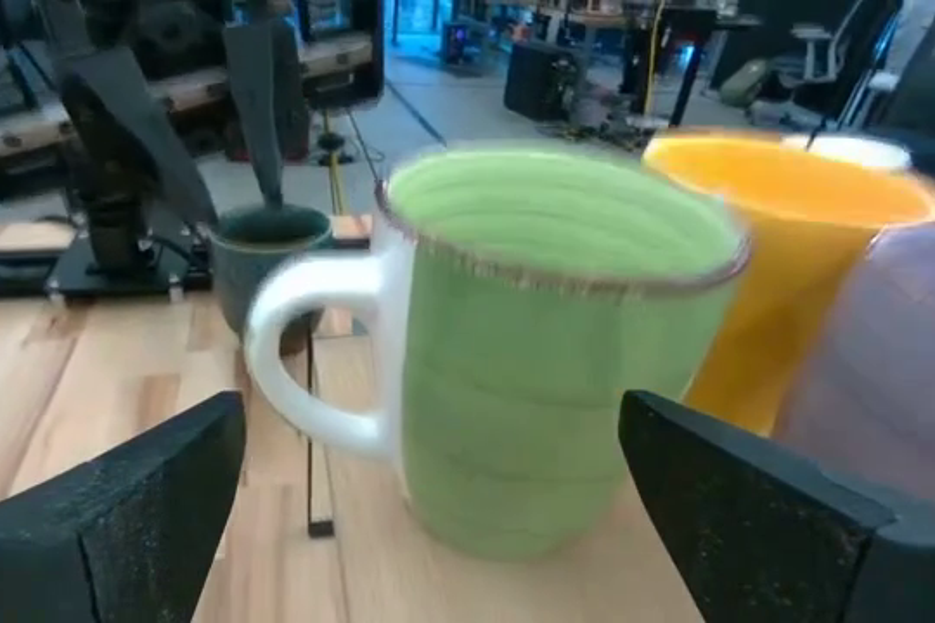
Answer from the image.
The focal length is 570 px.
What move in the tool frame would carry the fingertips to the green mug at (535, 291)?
right 0.7 inches, up 0.8 inches, forward 0.4 inches
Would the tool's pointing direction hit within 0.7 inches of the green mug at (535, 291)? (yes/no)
no
